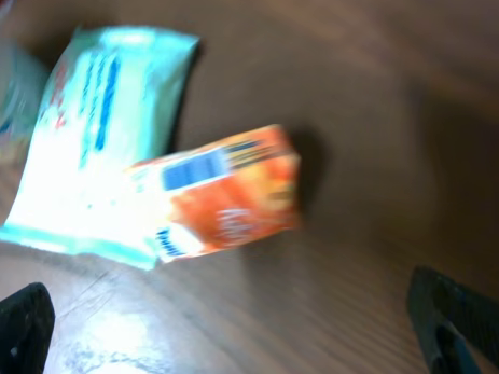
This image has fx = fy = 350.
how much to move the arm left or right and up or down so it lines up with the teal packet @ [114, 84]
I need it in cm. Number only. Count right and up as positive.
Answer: (-5.5, 4.1)
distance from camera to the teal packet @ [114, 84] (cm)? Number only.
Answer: 17.9
